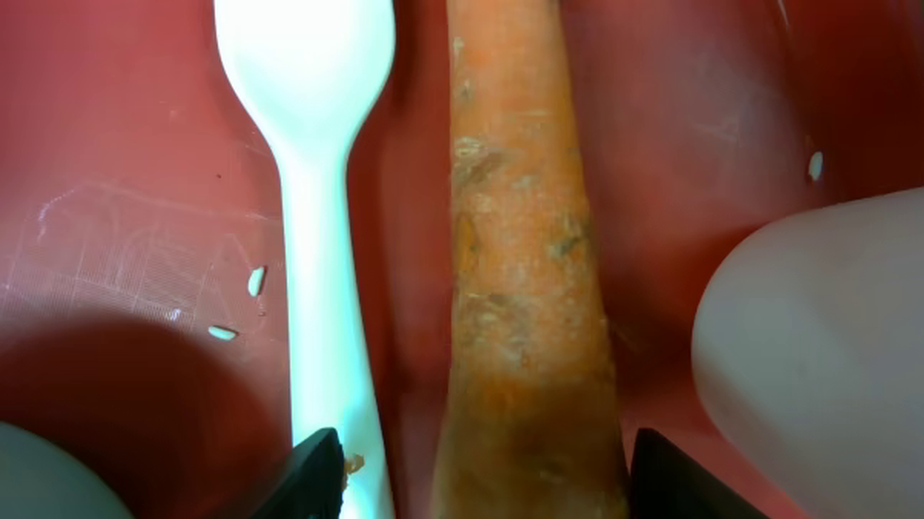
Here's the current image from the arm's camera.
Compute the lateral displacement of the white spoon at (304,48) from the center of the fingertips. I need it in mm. 34 mm left.
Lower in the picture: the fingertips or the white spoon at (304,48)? The fingertips.
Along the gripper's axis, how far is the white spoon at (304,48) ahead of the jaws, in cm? 3.2 cm.
